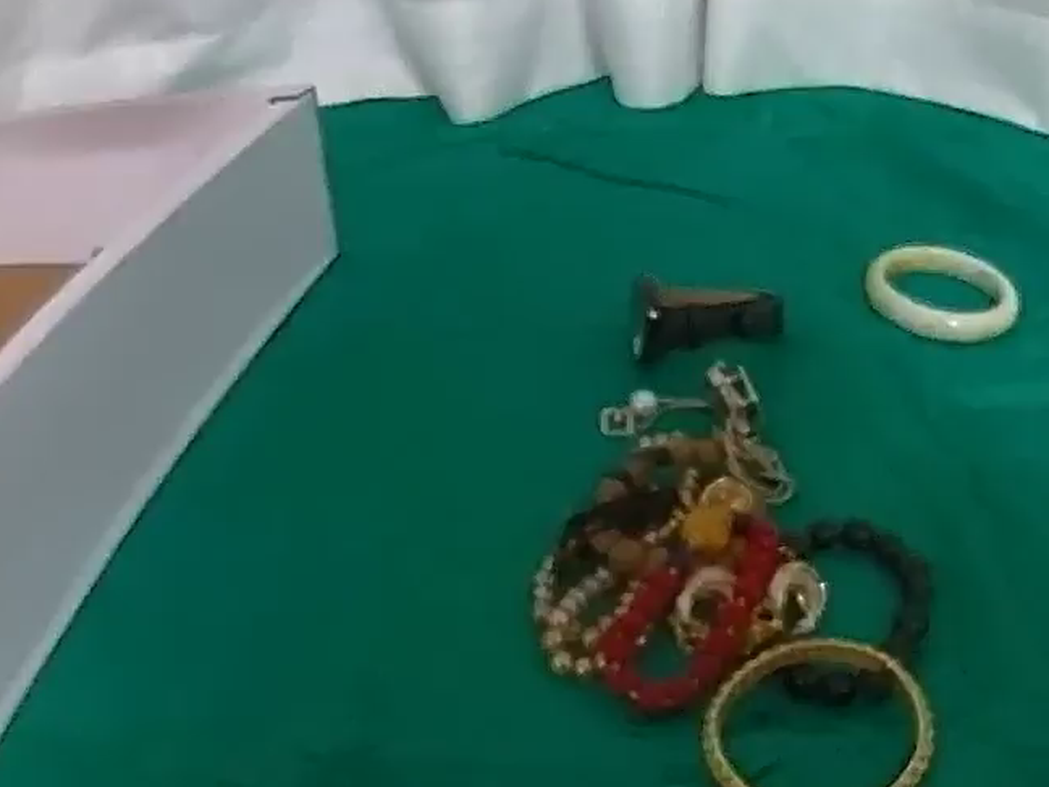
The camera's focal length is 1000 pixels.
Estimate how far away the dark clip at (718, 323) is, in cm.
45.9
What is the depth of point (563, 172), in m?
0.58
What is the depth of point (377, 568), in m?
0.34
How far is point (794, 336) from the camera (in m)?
0.45
